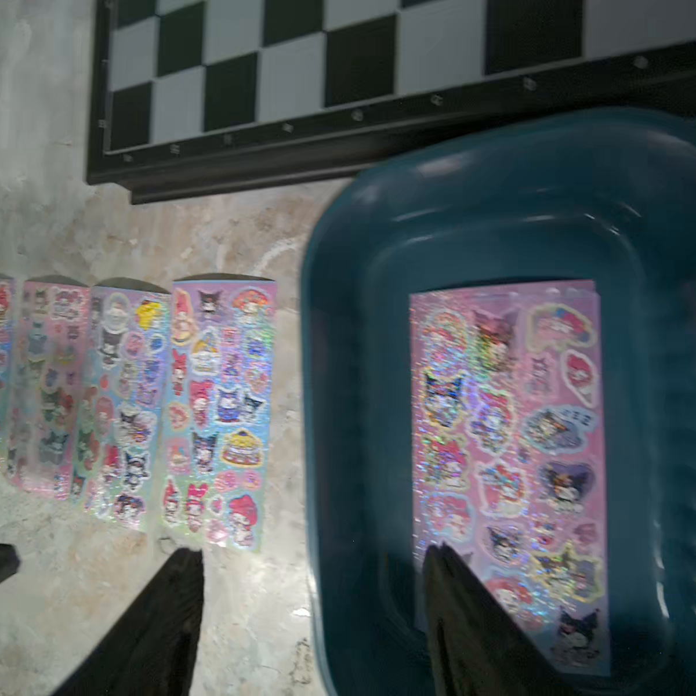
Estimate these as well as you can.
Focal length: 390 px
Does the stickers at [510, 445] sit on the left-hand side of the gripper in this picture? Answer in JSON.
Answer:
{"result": false}
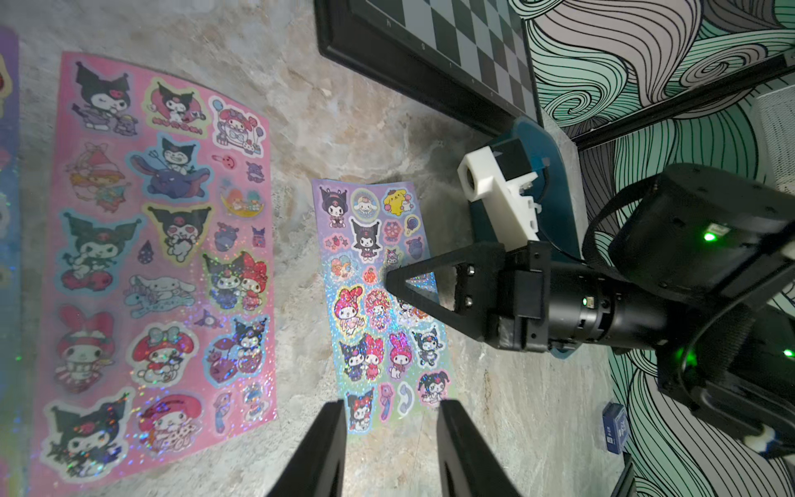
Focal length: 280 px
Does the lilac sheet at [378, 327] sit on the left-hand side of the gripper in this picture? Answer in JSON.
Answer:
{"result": true}
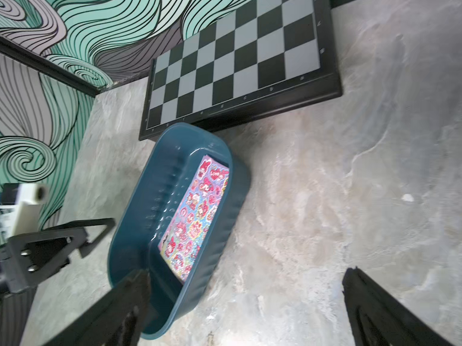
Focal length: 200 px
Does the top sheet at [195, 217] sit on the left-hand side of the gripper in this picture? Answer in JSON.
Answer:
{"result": true}
